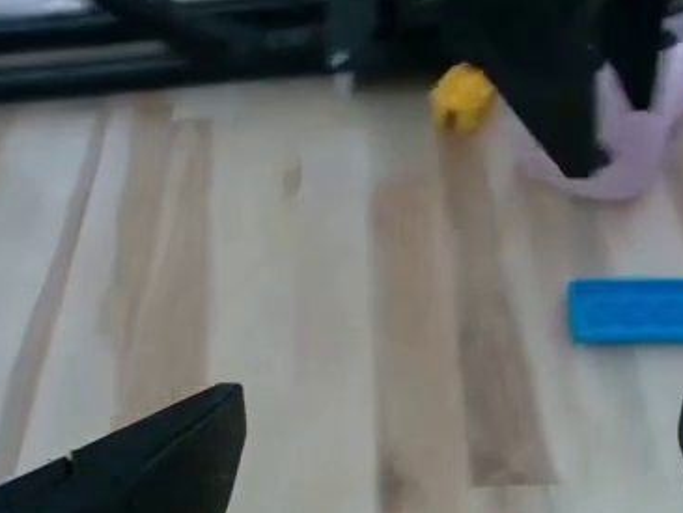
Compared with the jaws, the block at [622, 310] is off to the right.
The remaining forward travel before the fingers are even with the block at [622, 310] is 19.1 cm.
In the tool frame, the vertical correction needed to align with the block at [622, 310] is 5.3 cm down.
